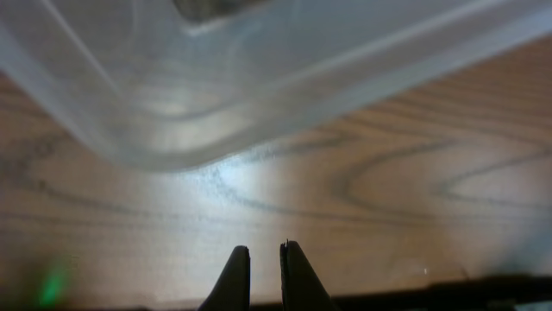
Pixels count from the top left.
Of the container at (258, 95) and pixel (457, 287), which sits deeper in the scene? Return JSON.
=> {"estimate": "pixel (457, 287)"}
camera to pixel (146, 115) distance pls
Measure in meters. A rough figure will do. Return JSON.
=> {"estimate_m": 0.16}
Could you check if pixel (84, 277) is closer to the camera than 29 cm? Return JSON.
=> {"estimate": true}
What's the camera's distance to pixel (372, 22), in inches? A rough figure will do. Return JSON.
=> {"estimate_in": 6}
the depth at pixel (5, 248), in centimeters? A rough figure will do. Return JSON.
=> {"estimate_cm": 19}
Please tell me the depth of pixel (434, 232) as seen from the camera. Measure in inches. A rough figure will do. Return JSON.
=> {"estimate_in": 11}
